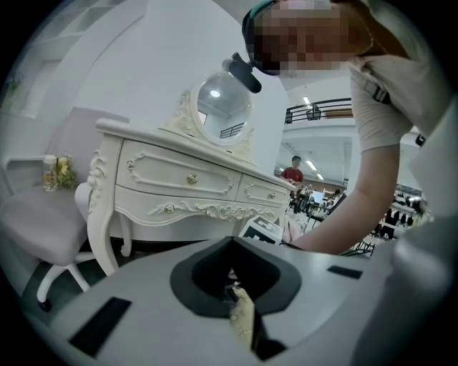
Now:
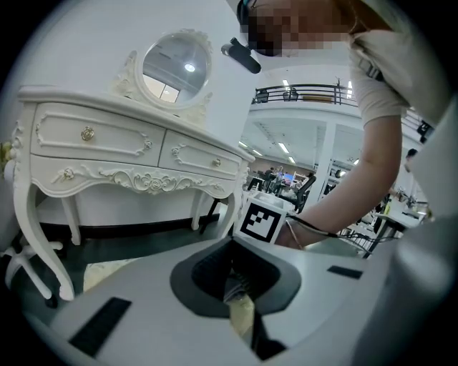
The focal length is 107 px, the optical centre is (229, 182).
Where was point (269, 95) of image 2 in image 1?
[293, 115]
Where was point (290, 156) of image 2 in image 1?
[318, 173]
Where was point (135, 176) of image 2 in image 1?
[221, 209]
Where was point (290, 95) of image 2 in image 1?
[313, 113]
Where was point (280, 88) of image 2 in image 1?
[303, 107]
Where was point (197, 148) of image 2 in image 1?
[260, 185]
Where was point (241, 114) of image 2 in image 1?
[275, 140]
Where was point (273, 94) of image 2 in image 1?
[296, 114]
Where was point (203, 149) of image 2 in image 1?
[264, 186]
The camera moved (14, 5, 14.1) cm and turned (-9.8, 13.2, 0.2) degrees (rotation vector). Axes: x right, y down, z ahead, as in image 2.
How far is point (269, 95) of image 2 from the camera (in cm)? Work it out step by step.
In image 1: (293, 115)
Lens distortion: too large to triangulate
Depth by eye ≈ 286.5 cm
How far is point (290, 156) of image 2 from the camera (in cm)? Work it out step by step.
In image 1: (318, 173)
Lens distortion: too large to triangulate
Depth by eye ≈ 448.7 cm
